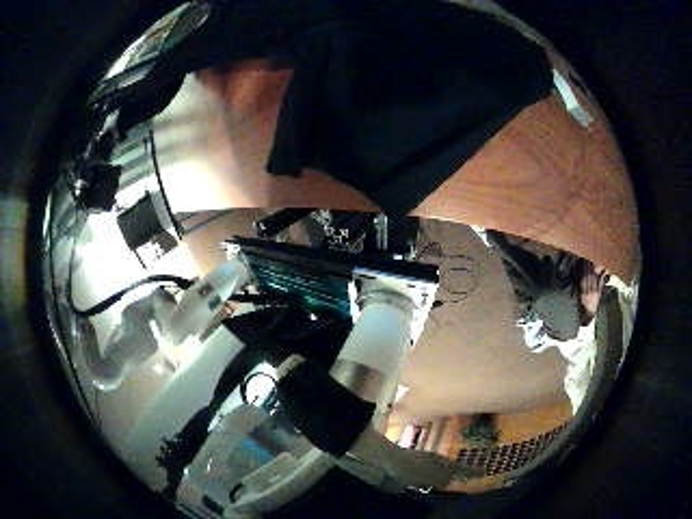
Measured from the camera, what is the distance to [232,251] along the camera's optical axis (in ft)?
1.465

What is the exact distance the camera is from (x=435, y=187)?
0.331 ft

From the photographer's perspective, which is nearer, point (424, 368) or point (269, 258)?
point (269, 258)

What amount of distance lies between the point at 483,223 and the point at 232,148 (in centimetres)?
30.5

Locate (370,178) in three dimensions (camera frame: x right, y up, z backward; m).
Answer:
(0.025, 0.063, -0.126)

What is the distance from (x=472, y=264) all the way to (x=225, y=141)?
1166mm

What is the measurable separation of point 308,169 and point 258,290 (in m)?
0.481

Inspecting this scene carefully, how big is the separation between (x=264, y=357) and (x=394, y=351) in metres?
0.284

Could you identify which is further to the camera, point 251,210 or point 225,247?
point 251,210

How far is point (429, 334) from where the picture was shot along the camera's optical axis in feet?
4.111

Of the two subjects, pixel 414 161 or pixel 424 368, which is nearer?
pixel 414 161

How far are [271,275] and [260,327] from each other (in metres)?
0.167

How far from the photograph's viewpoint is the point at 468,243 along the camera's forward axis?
76.5cm

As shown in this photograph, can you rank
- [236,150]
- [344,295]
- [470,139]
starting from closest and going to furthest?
1. [470,139]
2. [236,150]
3. [344,295]

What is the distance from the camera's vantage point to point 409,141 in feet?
0.314

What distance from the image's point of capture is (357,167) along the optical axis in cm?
12.5

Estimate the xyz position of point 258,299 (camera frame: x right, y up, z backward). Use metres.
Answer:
(-0.273, -0.147, -0.497)

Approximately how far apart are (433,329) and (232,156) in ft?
5.251

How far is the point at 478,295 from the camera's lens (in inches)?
33.84

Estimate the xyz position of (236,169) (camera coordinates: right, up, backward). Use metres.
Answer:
(-0.152, 0.126, -0.196)

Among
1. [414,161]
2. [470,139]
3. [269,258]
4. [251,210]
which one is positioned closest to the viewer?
[470,139]

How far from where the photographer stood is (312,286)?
0.352 metres

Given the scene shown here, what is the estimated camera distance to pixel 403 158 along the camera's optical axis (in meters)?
0.105
